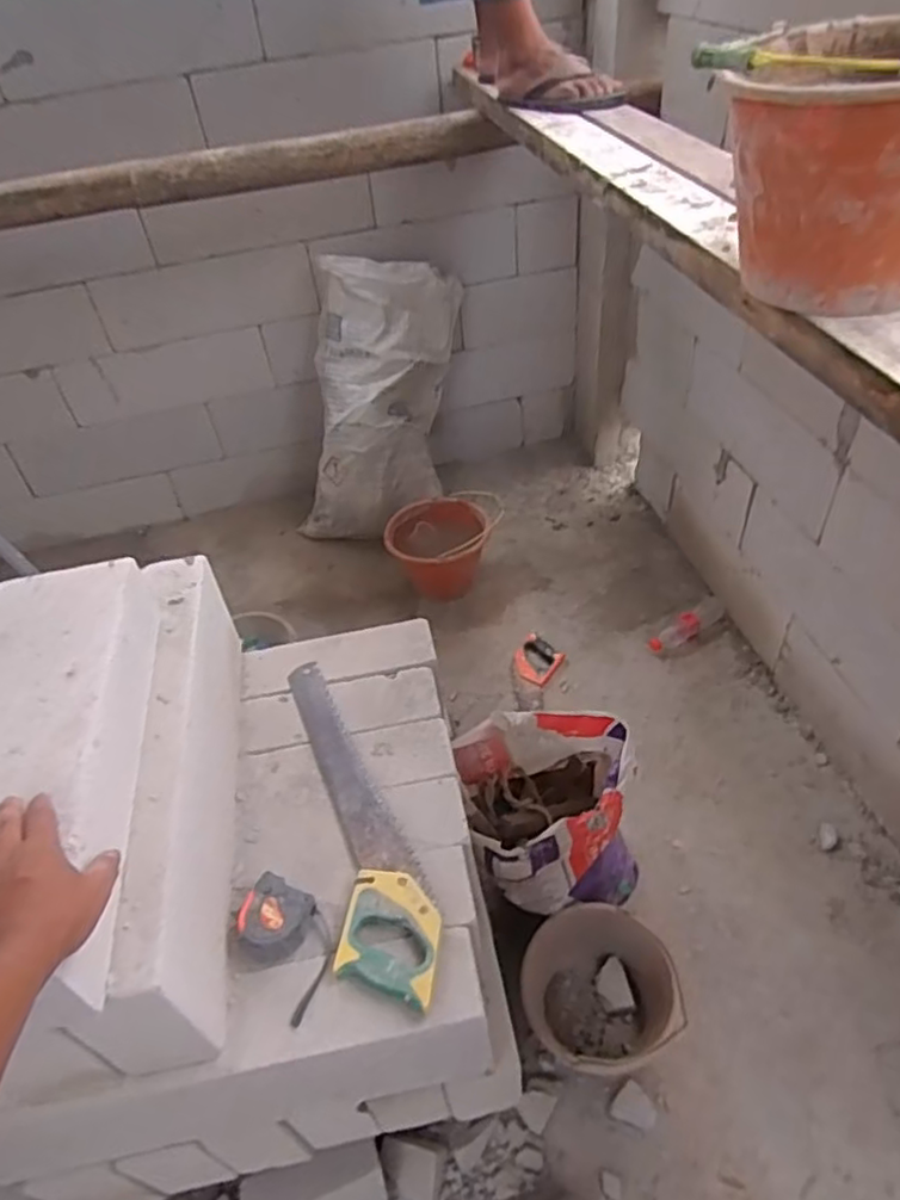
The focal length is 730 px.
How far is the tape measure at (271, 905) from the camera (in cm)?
84.4
